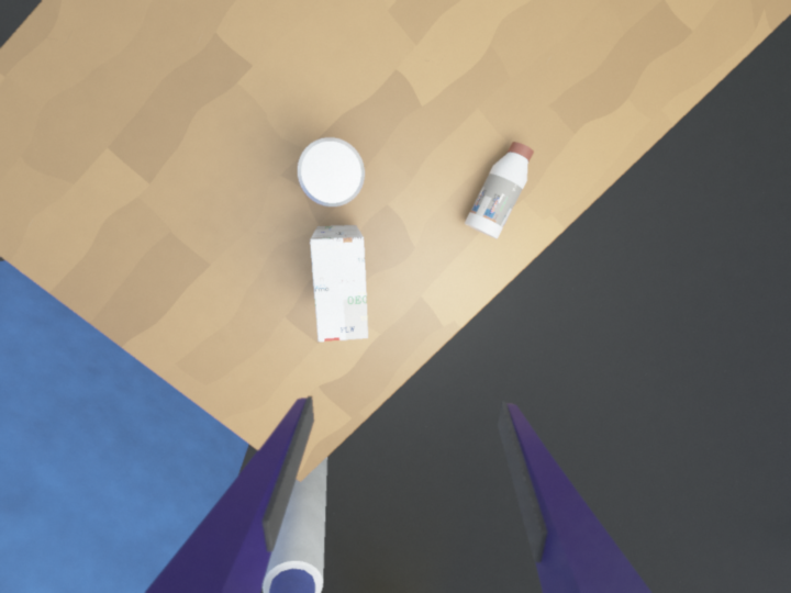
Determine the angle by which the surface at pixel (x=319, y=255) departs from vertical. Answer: 90°
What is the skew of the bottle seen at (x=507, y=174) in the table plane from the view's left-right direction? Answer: 64°
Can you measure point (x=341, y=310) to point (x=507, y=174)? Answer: 27.0 centimetres
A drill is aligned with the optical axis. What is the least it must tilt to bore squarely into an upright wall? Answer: 74°
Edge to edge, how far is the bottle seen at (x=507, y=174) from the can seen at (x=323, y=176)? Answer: 14.4 centimetres
